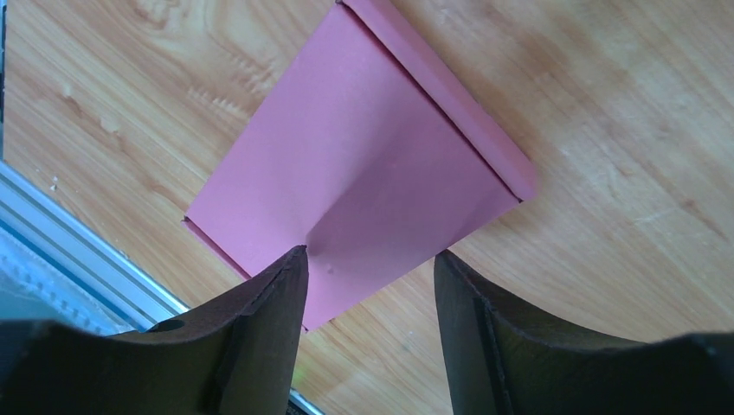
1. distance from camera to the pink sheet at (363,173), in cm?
13.3
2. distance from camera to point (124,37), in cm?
16.2
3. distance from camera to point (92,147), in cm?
20.5
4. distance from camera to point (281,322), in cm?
10.6
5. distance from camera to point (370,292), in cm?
15.7
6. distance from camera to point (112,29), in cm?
16.2
